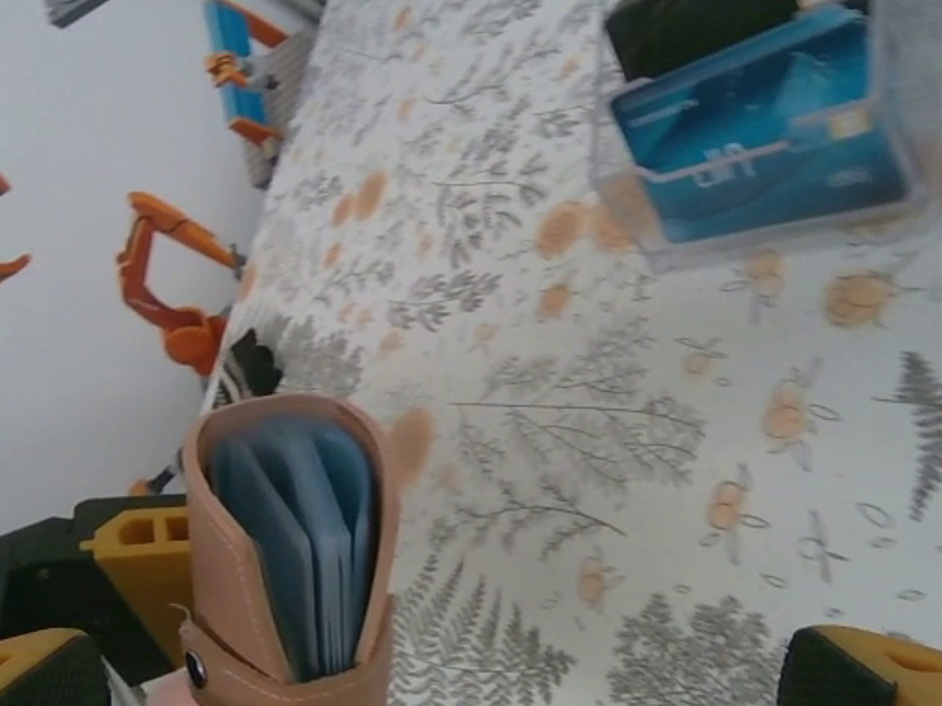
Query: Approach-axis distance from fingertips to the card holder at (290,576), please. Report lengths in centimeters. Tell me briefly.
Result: About 5.4 centimetres along the axis.
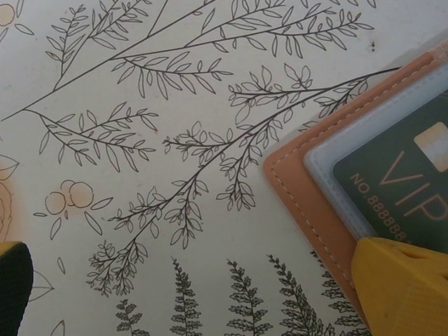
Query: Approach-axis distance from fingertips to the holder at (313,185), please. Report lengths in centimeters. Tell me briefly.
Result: About 1.4 centimetres along the axis.
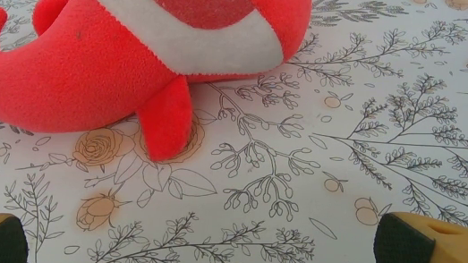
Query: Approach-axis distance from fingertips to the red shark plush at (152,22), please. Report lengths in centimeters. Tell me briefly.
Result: About 9.5 centimetres along the axis.
